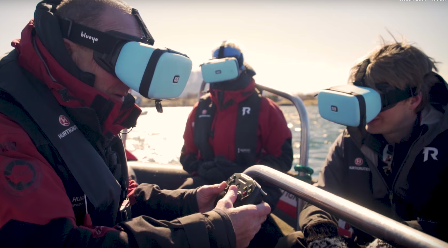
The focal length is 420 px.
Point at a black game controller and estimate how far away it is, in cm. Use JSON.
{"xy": [244, 190], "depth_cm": 86.2}
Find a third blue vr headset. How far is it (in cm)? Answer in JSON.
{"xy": [135, 59], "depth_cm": 80.5}
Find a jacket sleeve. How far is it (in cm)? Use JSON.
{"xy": [331, 185], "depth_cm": 113.2}
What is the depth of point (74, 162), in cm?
76.5
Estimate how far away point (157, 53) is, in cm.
79.6
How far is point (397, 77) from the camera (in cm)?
101.1
